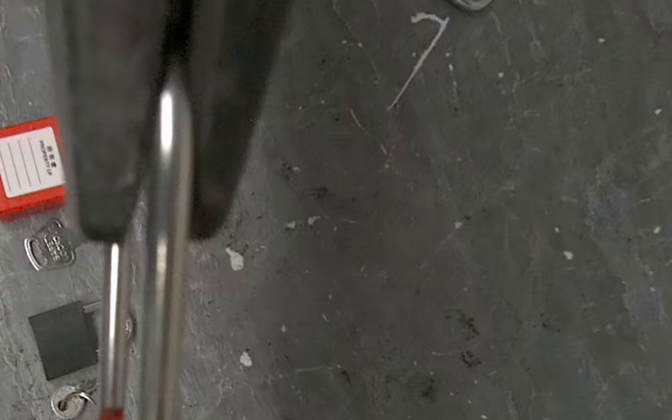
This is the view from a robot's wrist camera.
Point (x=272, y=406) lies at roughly 30.9 centimeters from the camera.
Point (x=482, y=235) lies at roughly 39.5 centimeters from the camera.
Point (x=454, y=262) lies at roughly 38.2 centimeters from the camera.
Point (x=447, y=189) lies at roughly 38.9 centimeters from the camera.
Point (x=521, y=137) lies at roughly 42.1 centimeters from the camera.
